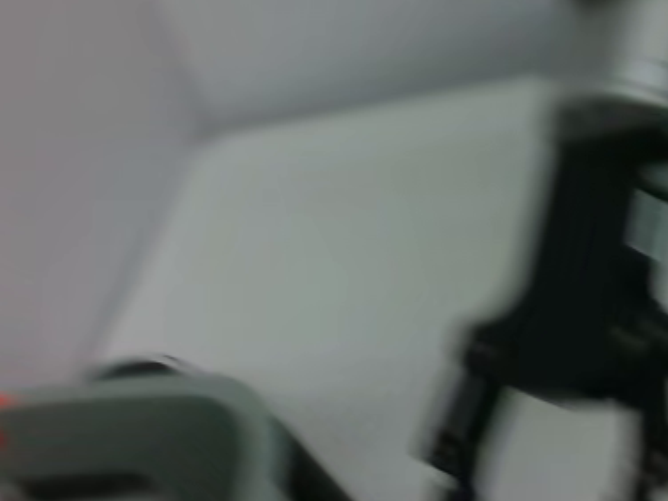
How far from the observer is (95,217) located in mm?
736

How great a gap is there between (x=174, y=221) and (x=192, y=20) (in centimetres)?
16.8

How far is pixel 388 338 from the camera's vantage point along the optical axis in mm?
627

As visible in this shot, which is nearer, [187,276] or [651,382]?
[651,382]

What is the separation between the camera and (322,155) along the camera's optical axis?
0.805 m

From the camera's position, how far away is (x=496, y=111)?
2.548 feet

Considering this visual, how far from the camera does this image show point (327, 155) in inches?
31.62

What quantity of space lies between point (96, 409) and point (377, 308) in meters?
0.297

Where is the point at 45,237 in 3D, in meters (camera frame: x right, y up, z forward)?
(-0.180, 0.008, 0.684)

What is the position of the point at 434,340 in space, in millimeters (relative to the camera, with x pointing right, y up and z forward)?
(57, -51, 613)

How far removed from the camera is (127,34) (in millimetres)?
804

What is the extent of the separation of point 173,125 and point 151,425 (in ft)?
1.655

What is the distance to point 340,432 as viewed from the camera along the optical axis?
0.581 meters

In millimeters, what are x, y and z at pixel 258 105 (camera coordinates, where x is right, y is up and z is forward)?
(-62, 119, 894)

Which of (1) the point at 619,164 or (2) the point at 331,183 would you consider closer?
(1) the point at 619,164

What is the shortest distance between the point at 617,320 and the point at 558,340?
0.76 inches

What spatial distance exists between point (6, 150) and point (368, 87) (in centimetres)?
31.3

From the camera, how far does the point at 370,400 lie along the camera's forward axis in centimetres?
59.3

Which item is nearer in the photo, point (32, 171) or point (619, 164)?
point (619, 164)

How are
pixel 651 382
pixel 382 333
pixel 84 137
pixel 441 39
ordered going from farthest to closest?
pixel 441 39 > pixel 84 137 > pixel 382 333 > pixel 651 382

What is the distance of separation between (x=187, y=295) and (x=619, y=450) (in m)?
0.321

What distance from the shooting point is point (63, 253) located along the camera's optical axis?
69.9 cm

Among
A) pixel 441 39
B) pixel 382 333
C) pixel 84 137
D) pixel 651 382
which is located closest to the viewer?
pixel 651 382
